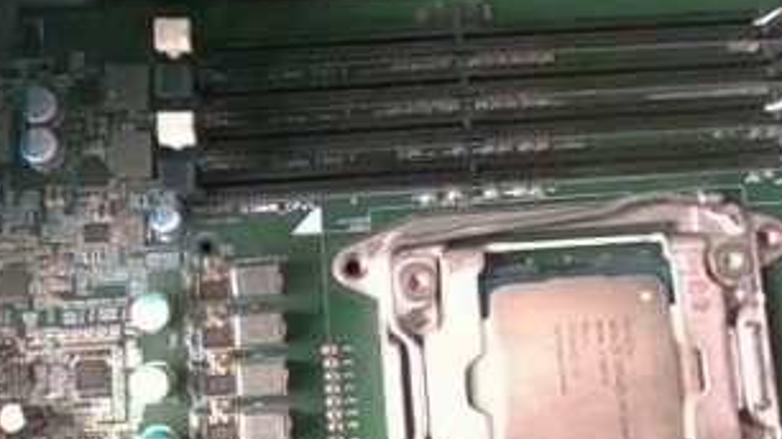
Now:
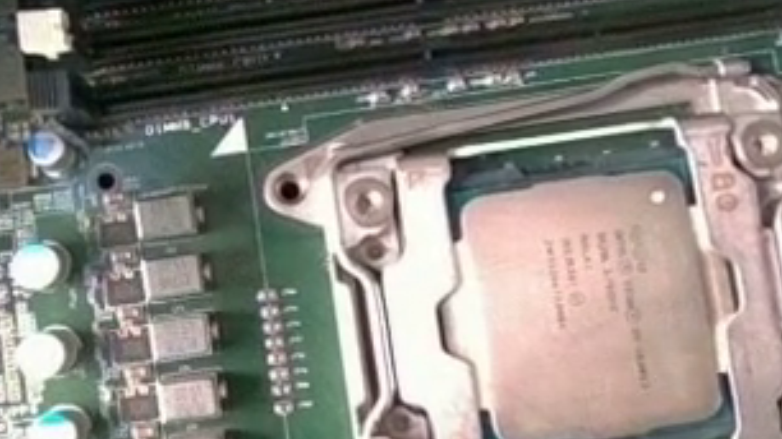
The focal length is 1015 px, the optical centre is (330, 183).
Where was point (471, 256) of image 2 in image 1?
[495, 331]
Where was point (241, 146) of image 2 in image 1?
[317, 228]
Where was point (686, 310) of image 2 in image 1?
[662, 388]
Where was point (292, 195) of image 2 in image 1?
[354, 271]
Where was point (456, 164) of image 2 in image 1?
[488, 257]
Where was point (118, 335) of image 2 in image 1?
[208, 373]
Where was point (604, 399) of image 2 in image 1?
out of view
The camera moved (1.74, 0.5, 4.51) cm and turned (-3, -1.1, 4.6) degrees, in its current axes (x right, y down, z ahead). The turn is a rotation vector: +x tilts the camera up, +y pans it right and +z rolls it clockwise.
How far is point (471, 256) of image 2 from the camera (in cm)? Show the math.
Same point in image 1: (495, 331)
Lens distortion: small
With the camera's turn undone = (495, 331) rotated by (3, 1.1, -4.6) degrees = (523, 263)
Parallax in x = 523 − 471 = 52 px
Pixels from centre = 523 − 330 = 193 px
Depth = (focal length × move right − pixels from centre × move ahead) ÷ parallax = (1015 × 1.74 − 193 × 4.51) ÷ 52 = (1766.1 − 870.43) ÷ 52 = 895.67 ÷ 52 = 17.2 cm
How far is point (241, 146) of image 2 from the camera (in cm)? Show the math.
Same point in image 1: (317, 228)
Lens distortion: small
With the camera's turn undone = (317, 228) rotated by (3, 1.1, -4.6) degrees = (338, 175)
Parallax in x = 338 − 241 = 97 px
Pixels from centre = 338 − 330 = 8 px
Depth = (focal length × move right − pixels from centre × move ahead) ÷ parallax = (1015 × 1.74 − 8 × 4.51) ÷ 97 = (1766.1 − 36.08) ÷ 97 = 1730.02 ÷ 97 = 17.8 cm
